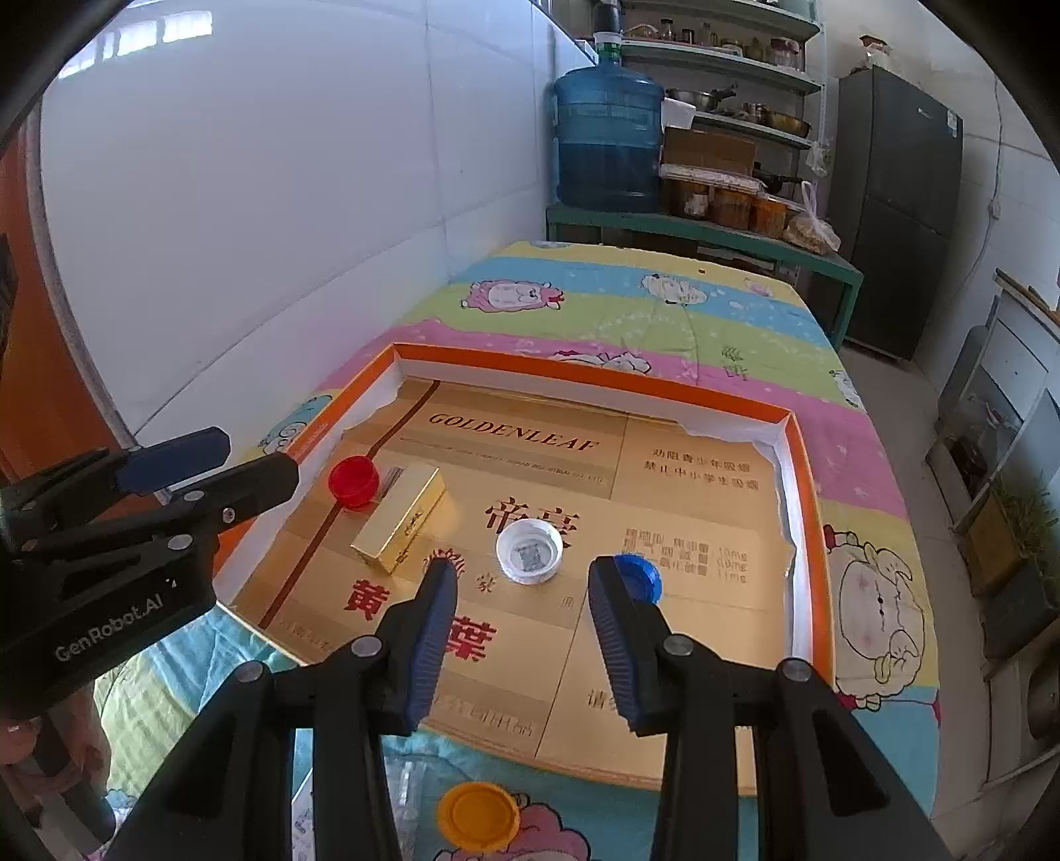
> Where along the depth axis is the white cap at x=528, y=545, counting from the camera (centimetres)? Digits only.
19
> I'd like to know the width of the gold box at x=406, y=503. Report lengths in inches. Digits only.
1
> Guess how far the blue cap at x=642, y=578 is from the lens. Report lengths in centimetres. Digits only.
17
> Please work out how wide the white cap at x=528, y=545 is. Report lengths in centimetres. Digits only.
3
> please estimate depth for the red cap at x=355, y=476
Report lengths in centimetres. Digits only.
22
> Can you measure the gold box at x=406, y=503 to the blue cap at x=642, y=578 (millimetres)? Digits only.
121
